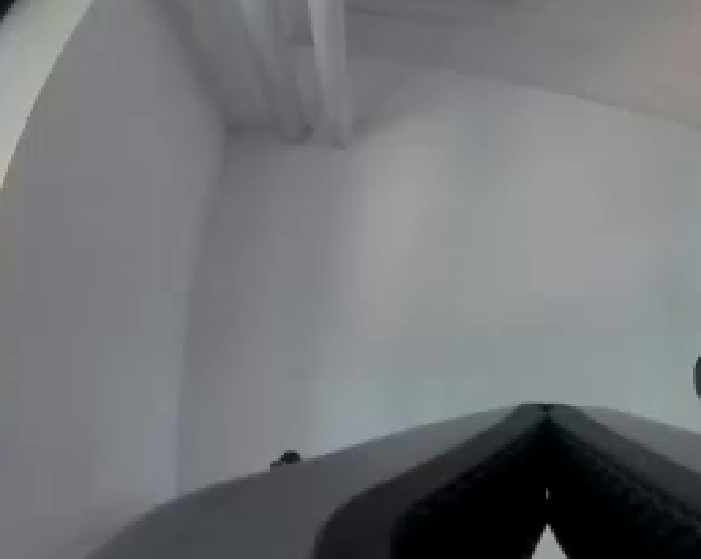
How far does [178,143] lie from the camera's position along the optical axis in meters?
1.401

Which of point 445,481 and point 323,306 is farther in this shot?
point 323,306

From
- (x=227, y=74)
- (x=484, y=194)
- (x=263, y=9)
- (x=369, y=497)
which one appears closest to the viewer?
(x=369, y=497)

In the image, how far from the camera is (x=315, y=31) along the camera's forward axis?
1.077 metres

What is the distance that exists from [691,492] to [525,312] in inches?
63.66

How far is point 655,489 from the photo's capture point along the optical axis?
0.193ft

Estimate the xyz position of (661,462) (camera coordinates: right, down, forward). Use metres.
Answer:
(0.057, 0.040, 0.064)

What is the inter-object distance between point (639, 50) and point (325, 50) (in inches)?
65.81

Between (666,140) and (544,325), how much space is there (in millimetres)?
1201

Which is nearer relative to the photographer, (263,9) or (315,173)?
(263,9)

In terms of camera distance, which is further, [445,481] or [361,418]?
[361,418]

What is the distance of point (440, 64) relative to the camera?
171.7 cm

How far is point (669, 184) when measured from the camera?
1.532 meters

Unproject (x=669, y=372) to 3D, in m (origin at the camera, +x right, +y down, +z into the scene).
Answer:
(1.331, 0.481, 1.441)

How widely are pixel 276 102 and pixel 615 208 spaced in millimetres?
1483

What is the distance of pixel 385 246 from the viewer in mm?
1633

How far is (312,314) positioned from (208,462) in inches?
26.64

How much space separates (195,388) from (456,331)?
0.998 meters

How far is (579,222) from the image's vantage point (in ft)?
5.113

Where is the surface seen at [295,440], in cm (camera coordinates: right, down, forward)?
(-22.0, 58.3, 160.0)

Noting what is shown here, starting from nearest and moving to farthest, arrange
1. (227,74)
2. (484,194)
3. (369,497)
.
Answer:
(369,497) → (227,74) → (484,194)

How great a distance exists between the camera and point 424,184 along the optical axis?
1648mm

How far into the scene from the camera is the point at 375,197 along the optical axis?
1.660 m
